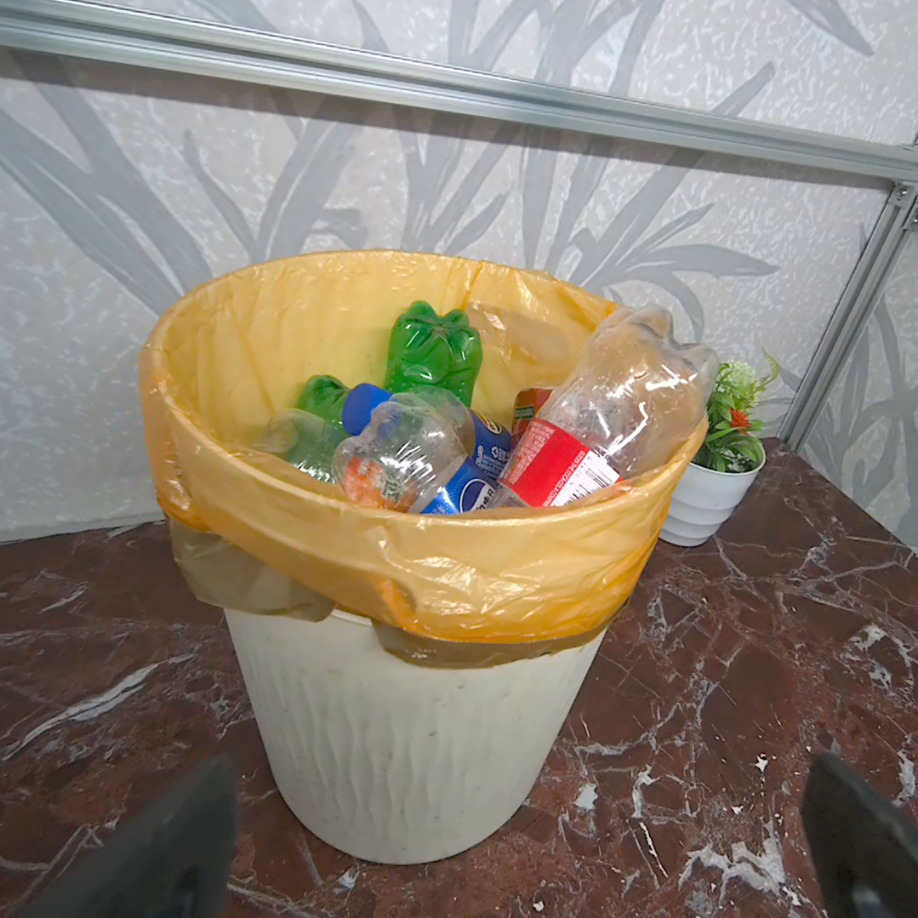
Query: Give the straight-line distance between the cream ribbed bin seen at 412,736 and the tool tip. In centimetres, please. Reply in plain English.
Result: roughly 19.8 centimetres
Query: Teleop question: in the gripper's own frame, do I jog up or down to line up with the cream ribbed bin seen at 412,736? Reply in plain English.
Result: It's down.
